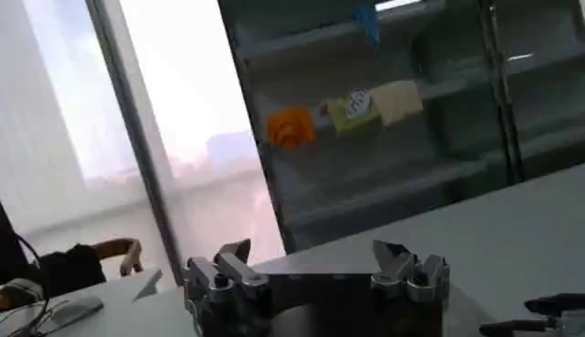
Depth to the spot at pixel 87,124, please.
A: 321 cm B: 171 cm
B
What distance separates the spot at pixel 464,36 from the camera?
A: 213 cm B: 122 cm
B
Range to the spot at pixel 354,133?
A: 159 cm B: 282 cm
A
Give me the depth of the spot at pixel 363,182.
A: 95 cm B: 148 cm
B
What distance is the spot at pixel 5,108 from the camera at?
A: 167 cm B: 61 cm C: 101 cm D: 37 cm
A
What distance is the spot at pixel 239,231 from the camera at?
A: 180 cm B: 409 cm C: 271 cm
A
